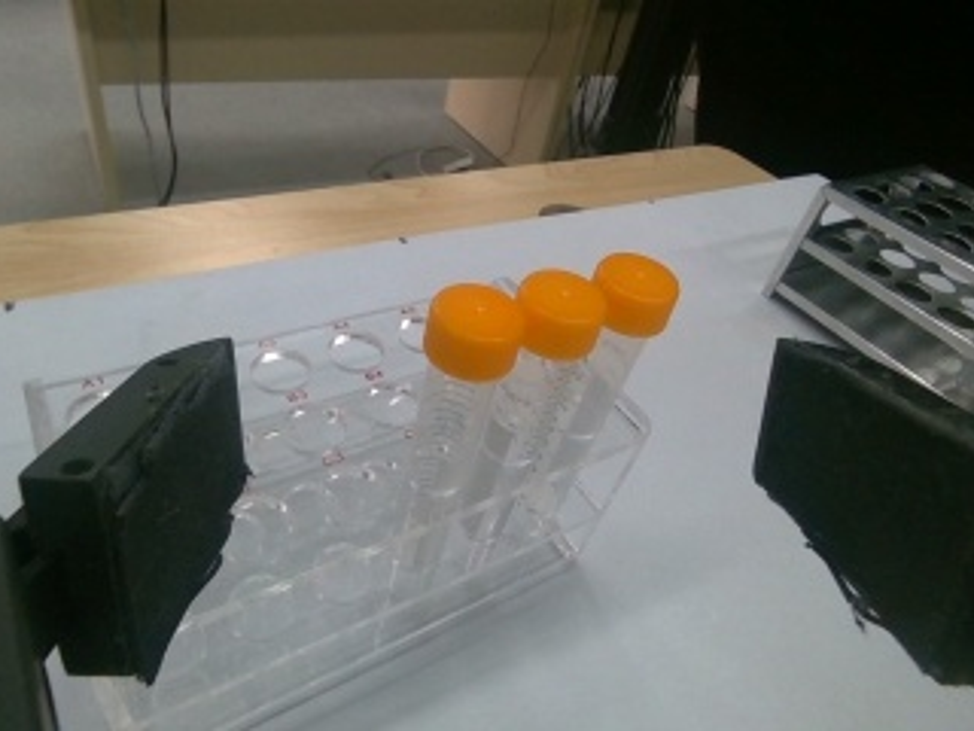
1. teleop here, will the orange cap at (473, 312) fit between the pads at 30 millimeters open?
yes
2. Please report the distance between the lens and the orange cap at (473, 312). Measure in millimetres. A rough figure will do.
roughly 138 millimeters
